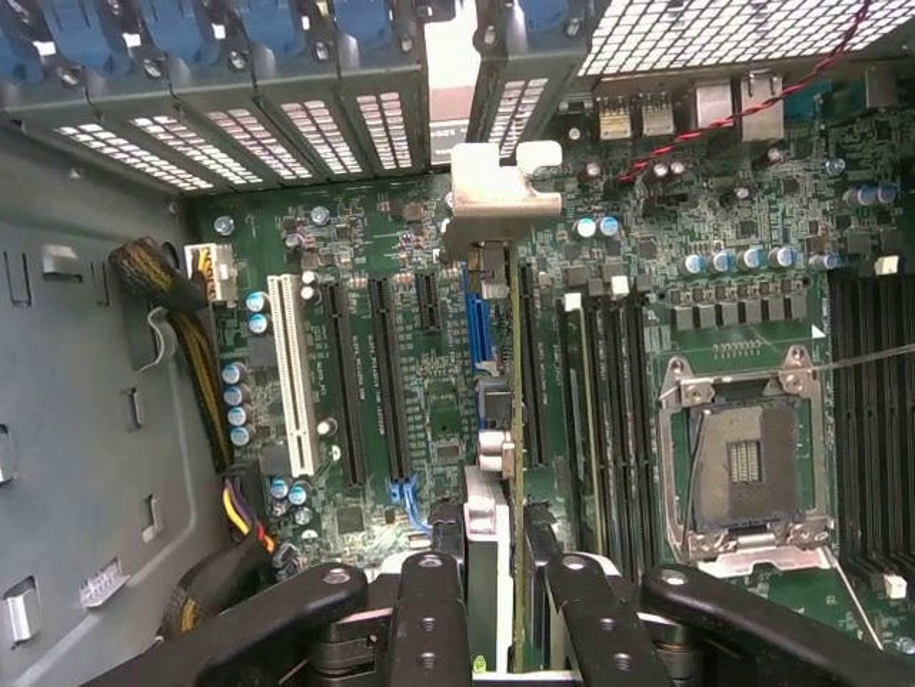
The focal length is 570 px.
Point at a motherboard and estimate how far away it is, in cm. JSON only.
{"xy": [691, 304], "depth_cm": 25.1}
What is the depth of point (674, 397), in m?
0.25
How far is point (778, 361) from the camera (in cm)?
25.4
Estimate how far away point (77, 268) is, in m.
0.17
